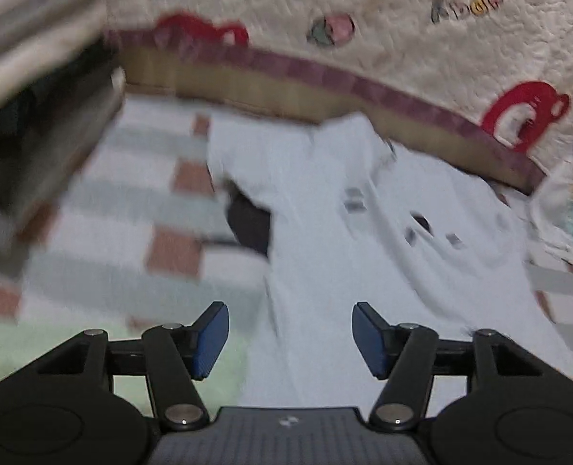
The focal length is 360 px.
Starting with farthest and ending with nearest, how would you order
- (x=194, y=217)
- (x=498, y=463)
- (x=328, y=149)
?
(x=328, y=149) > (x=194, y=217) > (x=498, y=463)

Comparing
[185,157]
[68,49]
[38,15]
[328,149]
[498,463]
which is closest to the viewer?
[498,463]

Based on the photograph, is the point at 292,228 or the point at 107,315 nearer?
the point at 107,315

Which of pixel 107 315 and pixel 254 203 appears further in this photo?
pixel 254 203

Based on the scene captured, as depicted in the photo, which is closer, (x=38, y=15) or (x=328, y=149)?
(x=38, y=15)

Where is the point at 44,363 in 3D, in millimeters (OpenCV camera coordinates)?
(-61, 34, 71)

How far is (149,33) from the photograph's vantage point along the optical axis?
0.52m

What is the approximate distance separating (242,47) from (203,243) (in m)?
0.35

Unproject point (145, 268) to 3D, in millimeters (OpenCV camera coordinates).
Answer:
(-163, 42, 392)

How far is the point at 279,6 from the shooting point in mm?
496

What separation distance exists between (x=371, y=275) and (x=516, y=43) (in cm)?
51.9

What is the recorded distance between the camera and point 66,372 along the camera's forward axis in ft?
0.25

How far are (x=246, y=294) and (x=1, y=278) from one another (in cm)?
30.5

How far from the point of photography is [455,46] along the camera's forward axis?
1.723 ft

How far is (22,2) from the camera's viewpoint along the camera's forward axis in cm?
22.8

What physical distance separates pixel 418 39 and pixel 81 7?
52.5cm

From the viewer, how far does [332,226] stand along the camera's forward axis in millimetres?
499

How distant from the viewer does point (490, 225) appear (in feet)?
1.96

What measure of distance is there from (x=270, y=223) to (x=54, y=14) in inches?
15.18

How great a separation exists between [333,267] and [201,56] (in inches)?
16.04

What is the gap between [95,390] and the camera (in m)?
0.06

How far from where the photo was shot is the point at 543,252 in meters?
0.62

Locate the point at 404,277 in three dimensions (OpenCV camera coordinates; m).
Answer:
(0.165, 0.063, 0.479)
